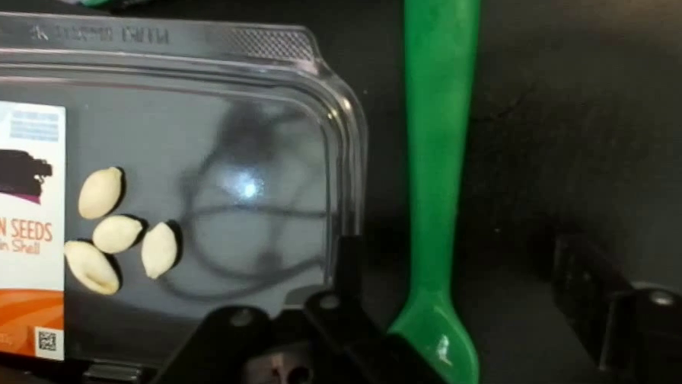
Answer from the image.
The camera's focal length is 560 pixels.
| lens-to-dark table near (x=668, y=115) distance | 16.4 cm |
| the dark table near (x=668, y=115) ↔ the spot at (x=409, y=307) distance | 9.8 cm |
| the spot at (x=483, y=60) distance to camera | 17.1 cm |
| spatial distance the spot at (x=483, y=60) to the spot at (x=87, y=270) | 15.3 cm |
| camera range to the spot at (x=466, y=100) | 16.7 cm |
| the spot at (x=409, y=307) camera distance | 18.0 cm |
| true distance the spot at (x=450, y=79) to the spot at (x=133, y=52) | 10.4 cm |
